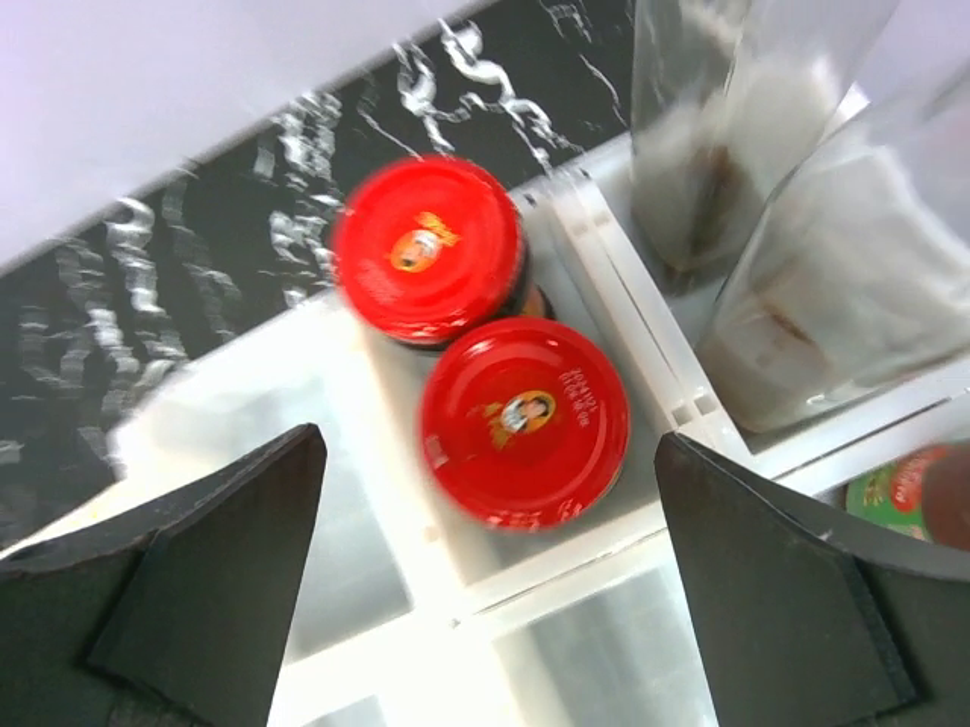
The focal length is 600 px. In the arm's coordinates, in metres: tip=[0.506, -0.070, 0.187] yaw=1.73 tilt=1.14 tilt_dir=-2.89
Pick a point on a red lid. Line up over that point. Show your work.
Red lid: pixel (523, 408)
Where the gripper would land: (507, 460)
Offset right in the image: about 0.005 m
Offset up in the image: about 0.015 m
Image right, in the arm's axes = (cos(yaw), sin(yaw)) = (cos(1.73), sin(1.73)) = (-0.159, 0.987)
Image up, in the arm's axes = (-sin(yaw), cos(yaw)) = (-0.987, -0.159)
Move = offset right * image right + offset up * image up = 0.005 * (-0.159, 0.987) + 0.015 * (-0.987, -0.159) = (-0.016, 0.003) m
New position = tip + move = (0.506, -0.070) + (-0.016, 0.003) = (0.490, -0.067) m
Distance to move = sqrt((-0.016)^2 + 0.003^2) = 0.016 m
Lined up already (within 0.02 m)? 0.016 < 0.02, so yes
